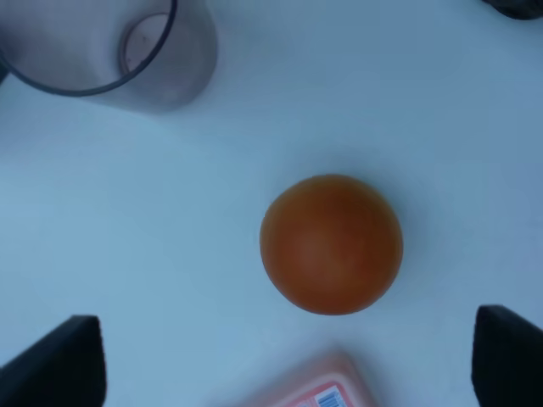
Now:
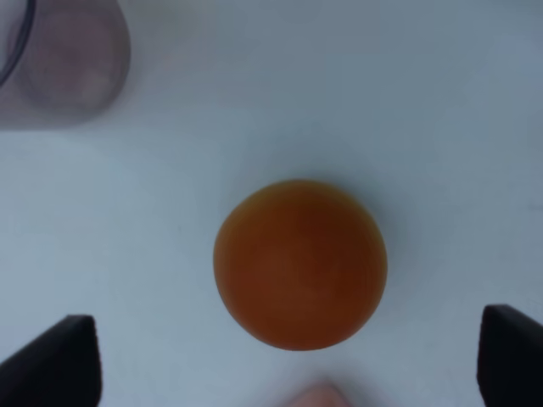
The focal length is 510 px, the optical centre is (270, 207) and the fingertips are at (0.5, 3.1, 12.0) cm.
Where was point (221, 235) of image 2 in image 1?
[268, 214]
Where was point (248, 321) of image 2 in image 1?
[284, 285]
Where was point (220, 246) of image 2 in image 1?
[267, 223]
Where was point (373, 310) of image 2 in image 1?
[387, 288]
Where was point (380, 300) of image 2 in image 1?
[391, 281]
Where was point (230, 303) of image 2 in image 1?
[271, 270]
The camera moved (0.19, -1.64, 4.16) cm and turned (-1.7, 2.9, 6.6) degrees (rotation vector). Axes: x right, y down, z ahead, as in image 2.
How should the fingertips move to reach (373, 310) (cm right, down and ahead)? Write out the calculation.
Same point in image 1: (387, 288)
Lens distortion: small
Corrected for the turn = (387, 288) rotated by (1.7, -2.9, -6.6) degrees = (367, 260)
Parallax in y = 260 - 310 = -50 px
Pixels from centre = 260 - 207 = 53 px
Depth = (focal length × move down - pixels from centre × move ahead) / parallax = (510 × (-1.64) - 53 × 4.16) / (-50) = (-836.4 - 220.48) / (-50) = -1056.88 / (-50) = 21.1 cm
Right of the camera = (x - centre x) × depth / focal length = (373 - 270) × 21.1 / 510 = 4.3 cm
Down from the camera = (y - centre y) × depth / focal length = (310 - 207) × 21.1 / 510 = 4.3 cm
Offset = (right, down, depth) - fingertips = (4.3, 4.3, 21.1) - (0.5, 3.1, 12.0) = (3.8, 1.2, 9.1) cm
Is that point where the fingertips would close? no
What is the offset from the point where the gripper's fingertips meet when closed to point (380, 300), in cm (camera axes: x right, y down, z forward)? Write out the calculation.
Same point in image 1: (391, 281)
Lens distortion: small
Corrected for the turn = (391, 281) rotated by (1.7, -2.9, -6.6) degrees = (370, 252)
Parallax in y = 252 - 300 = -48 px
Pixels from centre = 252 - 207 = 45 px
Depth = (focal length × move down - pixels from centre × move ahead) / parallax = (510 × (-1.64) - 45 × 4.16) / (-48) = (-836.4 - 187.2) / (-48) = -1023.6 / (-48) = 21.3 cm
Right of the camera = (x - centre x) × depth / focal length = (380 - 270) × 21.3 / 510 = 4.6 cm
Down from the camera = (y - centre y) × depth / focal length = (300 - 207) × 21.3 / 510 = 3.9 cm
Offset = (right, down, depth) - fingertips = (4.6, 3.9, 21.3) - (0.5, 3.1, 12.0) = (4.1, 0.8, 9.3) cm
Is that point where the fingertips would close? no
